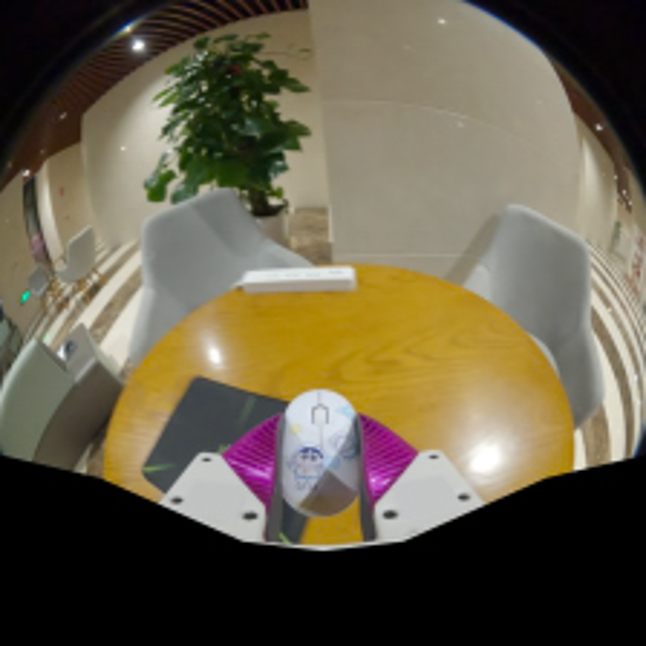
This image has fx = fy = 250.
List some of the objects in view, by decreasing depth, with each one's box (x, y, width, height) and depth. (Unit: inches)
gray chair: [130, 187, 181, 176], 37.8 in
white power strip: [236, 265, 122, 29], 20.7 in
black mouse pad: [141, 378, 165, 164], 12.8 in

